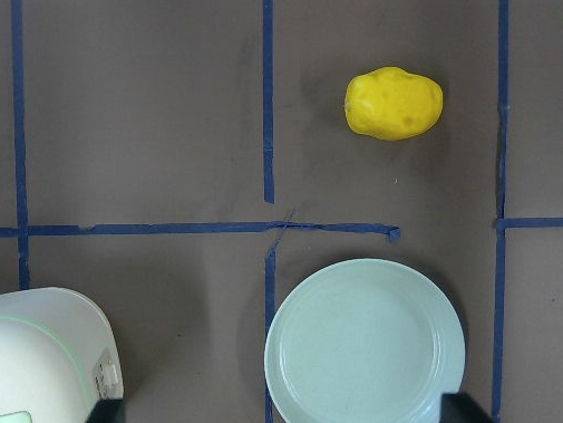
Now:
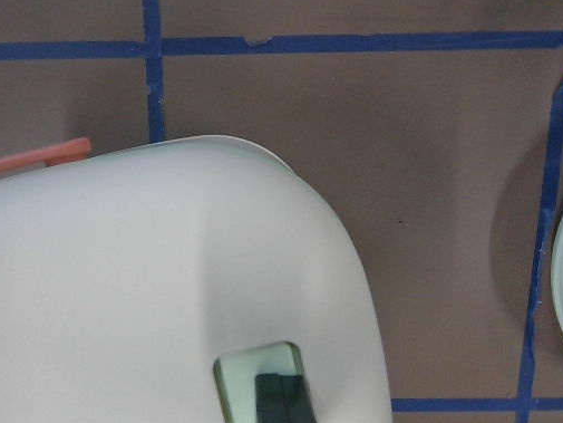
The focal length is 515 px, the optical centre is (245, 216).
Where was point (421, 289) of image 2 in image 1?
[195, 379]
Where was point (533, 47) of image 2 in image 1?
[250, 231]
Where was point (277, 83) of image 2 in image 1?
[98, 252]
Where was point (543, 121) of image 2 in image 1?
[260, 273]
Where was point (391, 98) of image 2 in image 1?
[168, 261]
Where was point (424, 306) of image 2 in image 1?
[198, 390]
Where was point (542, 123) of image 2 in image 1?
[260, 274]
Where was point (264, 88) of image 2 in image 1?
[90, 255]
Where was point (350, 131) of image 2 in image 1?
[144, 280]
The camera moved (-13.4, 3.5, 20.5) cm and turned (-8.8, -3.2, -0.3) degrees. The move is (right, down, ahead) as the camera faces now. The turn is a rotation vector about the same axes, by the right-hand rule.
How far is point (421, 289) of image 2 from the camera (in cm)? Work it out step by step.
In image 1: (195, 379)
Lens distortion: small
Without the rotation = (195, 379) rotated by (8.8, 3.2, 0.3) degrees = (225, 295)
Shift in x = 225 - 421 = -196 px
Pixels from centre = 225 - 245 = -20 px
Depth = (focal length * move right - pixels from centre * move ahead) / shift = (515 * (-13.4) - (-20) * 20.5) / (-196) = (-6901 - (-410)) / (-196) = -6491 / (-196) = 33.1 cm
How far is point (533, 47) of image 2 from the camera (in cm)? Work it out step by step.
In image 1: (250, 231)
Lens distortion: small
Without the rotation = (250, 231) rotated by (8.8, 3.2, 0.3) degrees = (279, 152)
Shift in x = 279 - 533 = -254 px
Pixels from centre = 279 - 245 = 34 px
Depth = (focal length * move right - pixels from centre * move ahead) / shift = (515 * (-13.4) - 34 * 20.5) / (-254) = (-6901 - 697) / (-254) = -7598 / (-254) = 29.9 cm
